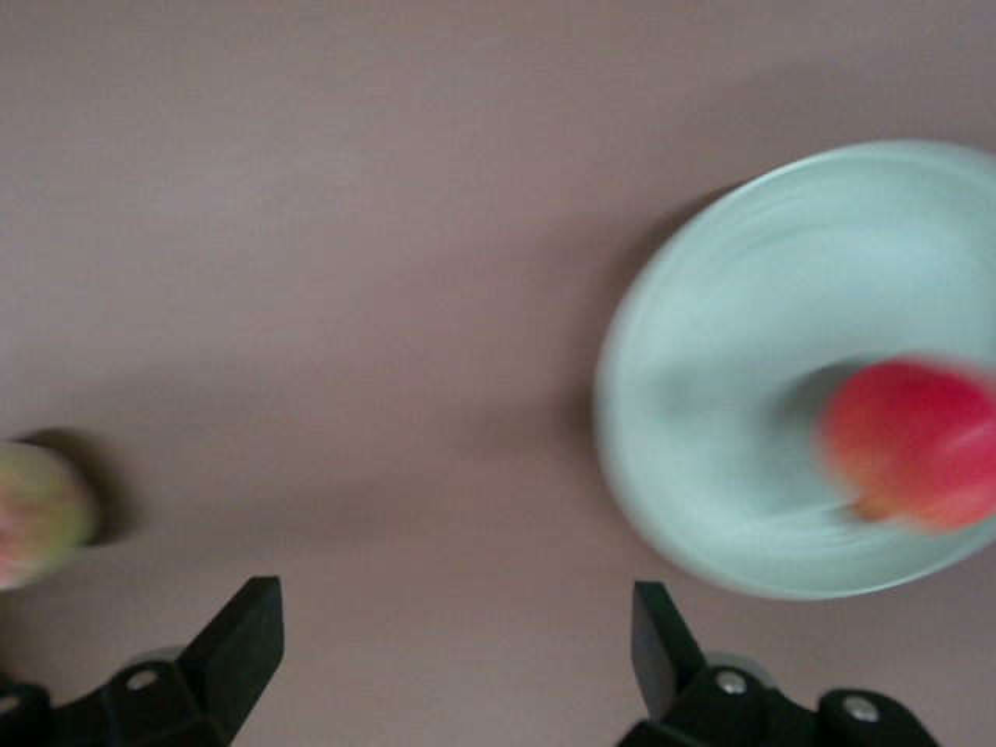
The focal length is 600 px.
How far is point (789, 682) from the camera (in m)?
0.361
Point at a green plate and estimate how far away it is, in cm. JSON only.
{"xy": [730, 358], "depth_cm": 30.1}
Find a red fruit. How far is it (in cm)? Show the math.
Position in the image: (911, 444)
Endpoints: (907, 360), (907, 520)
Size in the image = 520 - 360 = 160 px
True size ≈ 7.4 cm
Distance = focal length * true size / size in the image = 600 * 7.4 / 160 = 27.8 cm
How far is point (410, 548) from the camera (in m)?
0.351
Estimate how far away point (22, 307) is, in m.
0.323
